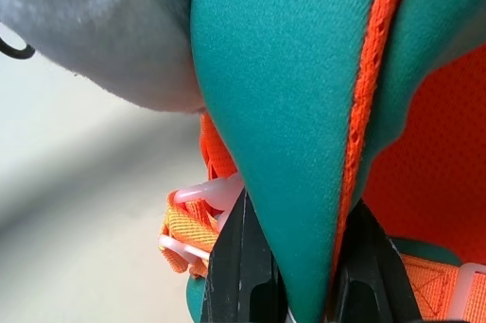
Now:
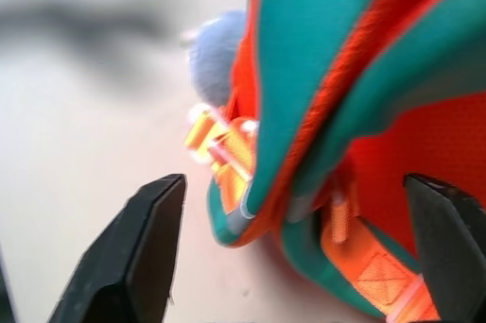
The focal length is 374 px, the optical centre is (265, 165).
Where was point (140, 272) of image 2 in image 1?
on the gripper
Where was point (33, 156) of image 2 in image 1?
out of view
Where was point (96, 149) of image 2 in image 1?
[68, 282]
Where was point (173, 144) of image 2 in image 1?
[154, 249]
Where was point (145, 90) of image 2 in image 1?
[109, 198]
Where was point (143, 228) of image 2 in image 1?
on the gripper
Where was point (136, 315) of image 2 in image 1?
on the gripper
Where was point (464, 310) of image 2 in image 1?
on the gripper
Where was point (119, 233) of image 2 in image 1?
on the gripper
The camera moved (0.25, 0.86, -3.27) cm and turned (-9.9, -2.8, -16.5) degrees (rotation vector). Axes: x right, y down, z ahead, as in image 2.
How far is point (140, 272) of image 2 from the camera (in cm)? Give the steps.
Same point in image 1: it moves with the camera, so can't triangulate
Depth ≈ 8.2 cm
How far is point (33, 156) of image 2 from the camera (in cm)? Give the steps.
Same point in image 1: out of view, so can't triangulate
Depth ≈ 29.6 cm
